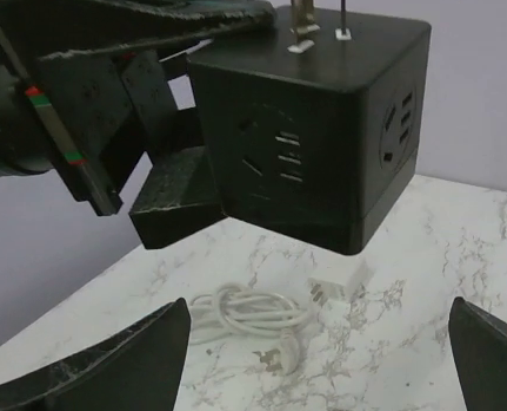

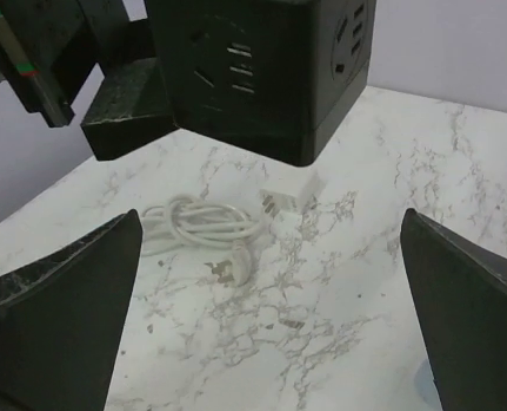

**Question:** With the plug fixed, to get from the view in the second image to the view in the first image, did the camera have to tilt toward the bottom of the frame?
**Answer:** no

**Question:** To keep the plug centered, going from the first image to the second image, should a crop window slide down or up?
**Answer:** up

